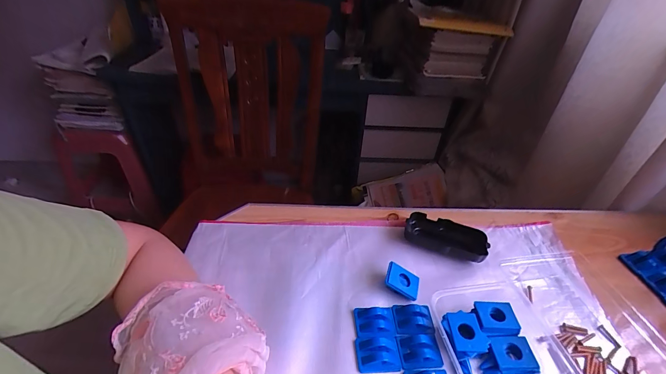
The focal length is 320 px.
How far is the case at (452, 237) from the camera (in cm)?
45.5
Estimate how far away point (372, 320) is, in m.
0.353
